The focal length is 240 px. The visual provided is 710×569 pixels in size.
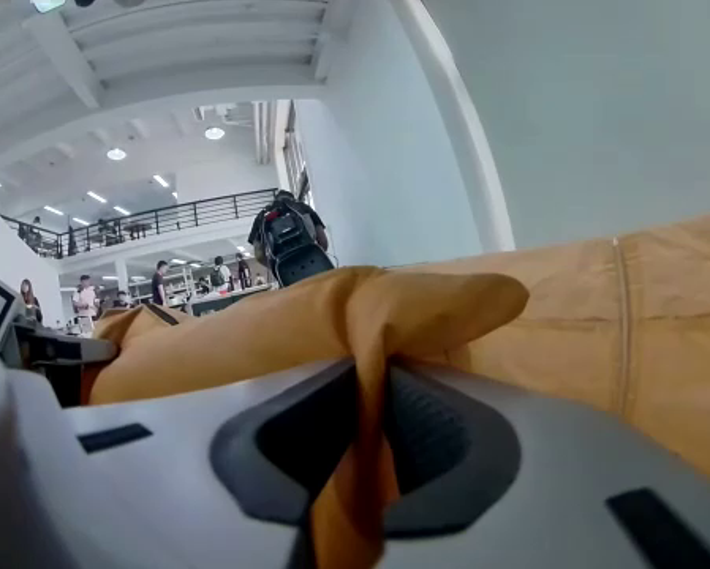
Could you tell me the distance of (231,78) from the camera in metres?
1.333

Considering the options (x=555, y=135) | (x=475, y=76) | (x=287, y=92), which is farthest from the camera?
(x=287, y=92)

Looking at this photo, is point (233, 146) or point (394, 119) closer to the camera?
point (394, 119)

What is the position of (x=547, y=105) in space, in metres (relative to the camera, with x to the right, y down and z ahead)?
(0.655, -0.576, 0.513)

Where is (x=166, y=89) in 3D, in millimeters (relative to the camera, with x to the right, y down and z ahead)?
(-1482, -1403, 1167)

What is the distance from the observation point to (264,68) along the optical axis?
1410 mm

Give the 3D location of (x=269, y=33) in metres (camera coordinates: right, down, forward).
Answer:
(-0.674, -1.804, 1.122)

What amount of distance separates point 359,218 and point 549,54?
1.444 m

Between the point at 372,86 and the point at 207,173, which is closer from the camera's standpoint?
the point at 372,86

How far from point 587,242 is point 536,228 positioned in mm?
357

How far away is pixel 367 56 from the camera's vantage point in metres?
0.978

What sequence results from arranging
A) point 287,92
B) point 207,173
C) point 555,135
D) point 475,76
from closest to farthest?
point 555,135, point 475,76, point 287,92, point 207,173

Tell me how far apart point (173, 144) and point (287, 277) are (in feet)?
20.495

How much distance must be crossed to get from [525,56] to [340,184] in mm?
1571

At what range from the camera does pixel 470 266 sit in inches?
32.13

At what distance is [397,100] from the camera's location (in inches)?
35.91

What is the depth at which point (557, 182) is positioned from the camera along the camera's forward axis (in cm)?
60.8

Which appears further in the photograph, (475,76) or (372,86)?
(372,86)

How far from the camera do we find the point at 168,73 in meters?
1.144

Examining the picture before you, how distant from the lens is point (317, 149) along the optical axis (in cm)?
222.5

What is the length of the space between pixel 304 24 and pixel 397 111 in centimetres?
121.7

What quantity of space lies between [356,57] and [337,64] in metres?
0.348

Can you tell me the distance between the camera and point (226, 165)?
5192mm
